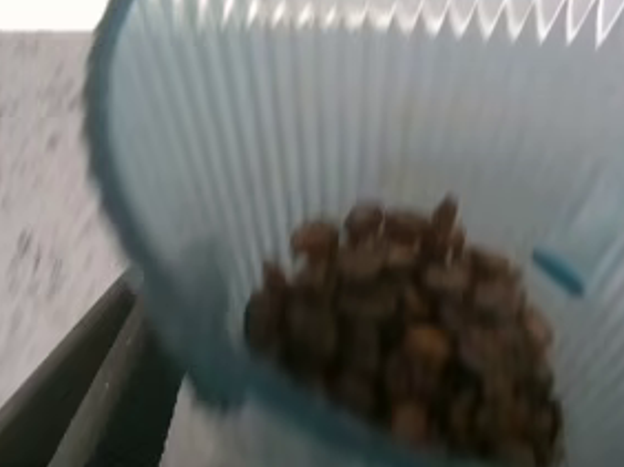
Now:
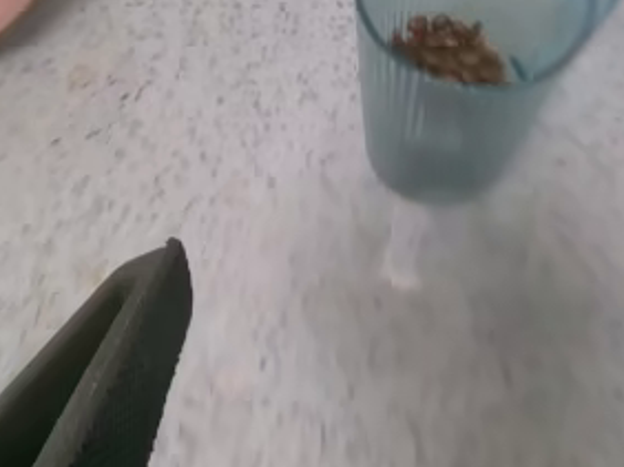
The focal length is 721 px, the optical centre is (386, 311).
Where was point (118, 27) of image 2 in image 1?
out of view
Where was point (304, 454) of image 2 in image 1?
out of view
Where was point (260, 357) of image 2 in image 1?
out of view
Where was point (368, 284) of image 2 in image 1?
out of view
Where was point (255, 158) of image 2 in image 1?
out of view
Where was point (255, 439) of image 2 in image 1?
out of view
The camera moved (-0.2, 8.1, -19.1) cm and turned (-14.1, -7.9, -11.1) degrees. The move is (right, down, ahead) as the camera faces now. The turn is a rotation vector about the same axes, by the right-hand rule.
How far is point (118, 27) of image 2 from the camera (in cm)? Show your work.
In image 1: out of view, so can't triangulate
Depth ≈ 35.7 cm
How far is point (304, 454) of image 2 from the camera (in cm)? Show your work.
In image 1: out of view, so can't triangulate
Depth ≈ 29.9 cm
